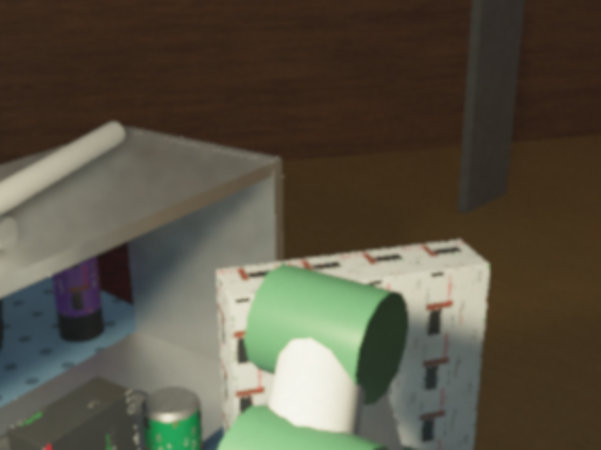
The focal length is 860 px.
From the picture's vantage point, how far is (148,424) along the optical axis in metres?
0.76

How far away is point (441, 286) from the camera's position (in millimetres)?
685

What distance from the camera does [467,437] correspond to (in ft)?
2.46

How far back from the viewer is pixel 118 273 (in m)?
2.44

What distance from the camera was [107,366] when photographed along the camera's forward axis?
1.05 meters

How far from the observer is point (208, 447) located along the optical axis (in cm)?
91.9

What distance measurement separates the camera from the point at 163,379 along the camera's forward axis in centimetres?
102.2

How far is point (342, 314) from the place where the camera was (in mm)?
441

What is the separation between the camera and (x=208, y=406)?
3.181 ft
